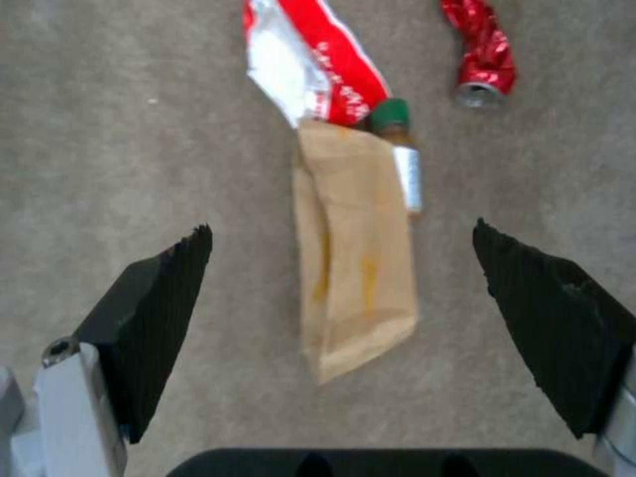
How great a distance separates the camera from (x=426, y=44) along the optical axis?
1.252 feet

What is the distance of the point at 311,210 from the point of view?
1.130 ft

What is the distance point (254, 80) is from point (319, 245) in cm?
16.6

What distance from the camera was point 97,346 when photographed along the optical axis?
0.070 meters

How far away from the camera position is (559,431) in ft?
1.161

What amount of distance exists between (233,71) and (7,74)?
233mm

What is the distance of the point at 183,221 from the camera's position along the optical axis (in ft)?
1.151

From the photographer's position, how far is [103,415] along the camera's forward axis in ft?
0.219

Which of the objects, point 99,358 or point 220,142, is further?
point 220,142

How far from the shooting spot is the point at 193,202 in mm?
354

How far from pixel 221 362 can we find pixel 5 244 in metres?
0.236

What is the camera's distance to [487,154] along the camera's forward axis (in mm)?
369

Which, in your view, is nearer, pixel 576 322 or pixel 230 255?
pixel 576 322

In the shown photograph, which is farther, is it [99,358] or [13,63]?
[13,63]

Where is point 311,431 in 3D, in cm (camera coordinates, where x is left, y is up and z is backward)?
(0.9, -15.6, -34.9)

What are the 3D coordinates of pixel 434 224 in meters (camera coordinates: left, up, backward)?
(-0.128, 0.012, -0.359)

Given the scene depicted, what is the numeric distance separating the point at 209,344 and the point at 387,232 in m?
0.207

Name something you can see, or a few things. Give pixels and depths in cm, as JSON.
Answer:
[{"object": "glossy crumpled metal can", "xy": [483, 55], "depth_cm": 34.0}, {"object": "creased brown paper bag", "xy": [354, 265], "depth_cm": 29.9}]
